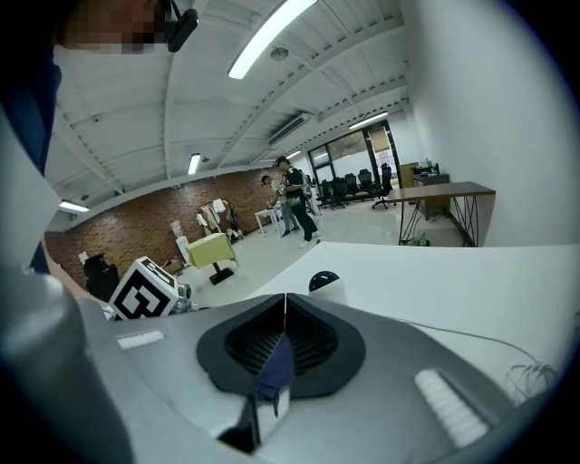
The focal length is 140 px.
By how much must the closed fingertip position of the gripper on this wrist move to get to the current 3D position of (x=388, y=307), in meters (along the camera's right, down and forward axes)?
(0.213, 0.110, 0.116)

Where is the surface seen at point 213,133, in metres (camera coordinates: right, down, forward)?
(-1.702, -2.162, 2.561)

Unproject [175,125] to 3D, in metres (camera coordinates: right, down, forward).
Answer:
(-2.027, -1.851, 1.708)

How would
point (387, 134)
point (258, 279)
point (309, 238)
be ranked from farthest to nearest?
1. point (387, 134)
2. point (309, 238)
3. point (258, 279)

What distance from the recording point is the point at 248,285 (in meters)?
1.813

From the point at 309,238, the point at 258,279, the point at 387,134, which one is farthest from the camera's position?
the point at 387,134

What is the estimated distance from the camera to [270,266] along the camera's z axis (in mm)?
2193

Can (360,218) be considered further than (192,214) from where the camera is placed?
No

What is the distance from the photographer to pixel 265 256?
8.540 feet

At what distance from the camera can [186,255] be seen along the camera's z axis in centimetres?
344.5

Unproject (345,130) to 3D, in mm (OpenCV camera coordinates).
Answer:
(1929, -3246, 3841)

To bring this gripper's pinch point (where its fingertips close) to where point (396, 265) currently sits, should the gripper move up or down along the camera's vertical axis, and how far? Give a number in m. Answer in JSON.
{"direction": "down", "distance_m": 0.054}

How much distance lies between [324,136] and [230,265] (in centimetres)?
496.9

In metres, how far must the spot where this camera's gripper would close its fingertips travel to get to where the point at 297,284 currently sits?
0.324

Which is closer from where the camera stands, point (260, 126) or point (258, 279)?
point (258, 279)

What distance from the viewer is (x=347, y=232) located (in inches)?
100.29

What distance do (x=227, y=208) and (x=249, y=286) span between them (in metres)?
3.399

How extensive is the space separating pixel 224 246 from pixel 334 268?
2.010 metres

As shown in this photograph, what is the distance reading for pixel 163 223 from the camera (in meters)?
3.277

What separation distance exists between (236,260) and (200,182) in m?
3.396

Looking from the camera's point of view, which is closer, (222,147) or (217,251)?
(217,251)

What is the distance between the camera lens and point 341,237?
2.418 metres

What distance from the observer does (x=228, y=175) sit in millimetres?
4625

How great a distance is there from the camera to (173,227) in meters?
3.340

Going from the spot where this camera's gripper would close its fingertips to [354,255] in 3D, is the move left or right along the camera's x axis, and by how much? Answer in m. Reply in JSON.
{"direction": "right", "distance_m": 0.247}

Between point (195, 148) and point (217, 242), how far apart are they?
8.787ft

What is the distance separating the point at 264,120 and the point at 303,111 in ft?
3.228
